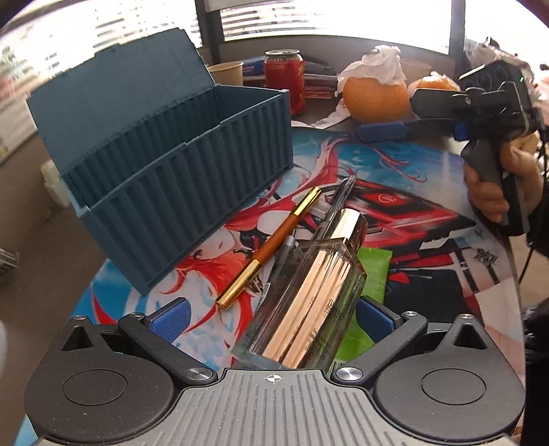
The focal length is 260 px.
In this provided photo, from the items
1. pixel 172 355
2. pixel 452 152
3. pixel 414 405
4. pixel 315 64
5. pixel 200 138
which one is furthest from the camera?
pixel 315 64

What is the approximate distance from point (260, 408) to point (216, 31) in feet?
2.579

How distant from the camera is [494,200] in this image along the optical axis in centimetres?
17.4

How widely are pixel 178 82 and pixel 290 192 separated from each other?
182 millimetres

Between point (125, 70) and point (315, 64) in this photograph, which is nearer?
point (125, 70)

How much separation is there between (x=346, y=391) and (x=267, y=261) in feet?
0.492

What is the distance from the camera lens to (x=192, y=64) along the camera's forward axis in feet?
0.796

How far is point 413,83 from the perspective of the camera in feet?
1.011

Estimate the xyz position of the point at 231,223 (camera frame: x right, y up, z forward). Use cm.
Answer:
(-4.2, 1.3, 23.7)

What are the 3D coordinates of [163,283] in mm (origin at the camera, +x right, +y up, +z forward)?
(-94, -38, 197)

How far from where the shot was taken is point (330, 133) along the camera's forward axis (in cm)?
34.4

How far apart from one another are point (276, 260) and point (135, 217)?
109mm

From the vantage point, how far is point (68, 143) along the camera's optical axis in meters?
0.169

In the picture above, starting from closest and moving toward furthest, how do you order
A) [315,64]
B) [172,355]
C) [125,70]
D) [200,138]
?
[172,355] < [200,138] < [125,70] < [315,64]

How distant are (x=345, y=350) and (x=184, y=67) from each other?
12.69 inches

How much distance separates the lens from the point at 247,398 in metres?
0.050

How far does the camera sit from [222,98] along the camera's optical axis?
272 millimetres

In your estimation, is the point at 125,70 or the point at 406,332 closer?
the point at 406,332

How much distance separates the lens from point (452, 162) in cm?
28.6

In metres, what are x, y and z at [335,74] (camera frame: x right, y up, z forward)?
(0.129, 0.356, 0.469)

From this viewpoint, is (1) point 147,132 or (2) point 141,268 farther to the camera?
(1) point 147,132

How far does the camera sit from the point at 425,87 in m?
0.290

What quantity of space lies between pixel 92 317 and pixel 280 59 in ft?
1.329
